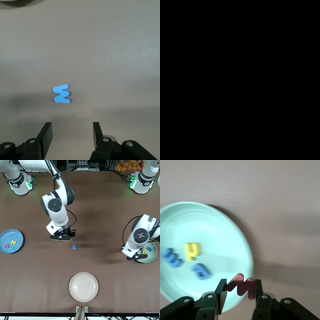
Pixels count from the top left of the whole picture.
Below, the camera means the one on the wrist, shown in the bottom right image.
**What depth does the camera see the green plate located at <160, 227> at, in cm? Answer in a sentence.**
Along the camera's viewing axis, the green plate located at <160, 227> is 23.8 cm out.

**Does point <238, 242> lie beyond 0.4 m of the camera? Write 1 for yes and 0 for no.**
0

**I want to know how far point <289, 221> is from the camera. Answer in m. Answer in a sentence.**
From where the picture was taken, point <289, 221> is about 0.191 m away.

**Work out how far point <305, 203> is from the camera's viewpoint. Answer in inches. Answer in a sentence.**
The depth of point <305, 203> is 7.1 in.

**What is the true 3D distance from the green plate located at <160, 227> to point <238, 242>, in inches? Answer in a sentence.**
A straight line from the green plate located at <160, 227> to point <238, 242> would be 5.7 in long.

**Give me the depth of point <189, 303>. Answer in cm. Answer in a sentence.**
Looking through the camera, point <189, 303> is about 10.8 cm away.

